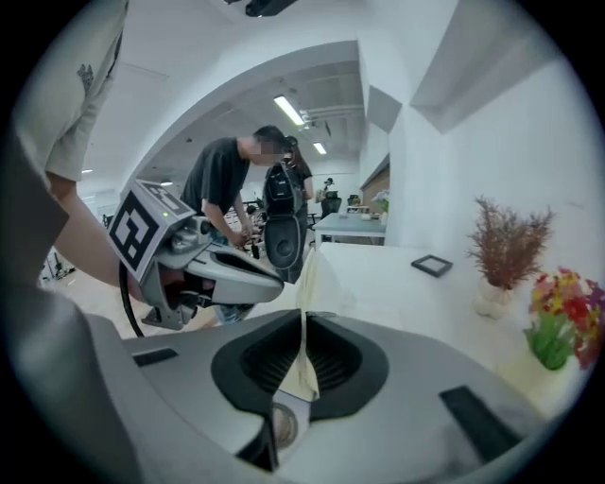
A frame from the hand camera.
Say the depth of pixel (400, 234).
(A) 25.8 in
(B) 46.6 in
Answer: A
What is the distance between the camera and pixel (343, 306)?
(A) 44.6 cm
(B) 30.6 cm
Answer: B
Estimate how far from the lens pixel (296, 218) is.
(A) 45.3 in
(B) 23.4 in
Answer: A
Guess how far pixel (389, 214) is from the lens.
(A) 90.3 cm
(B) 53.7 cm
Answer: A
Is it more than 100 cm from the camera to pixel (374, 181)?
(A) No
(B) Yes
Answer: B
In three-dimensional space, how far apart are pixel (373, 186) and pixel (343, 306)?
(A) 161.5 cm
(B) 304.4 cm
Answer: B
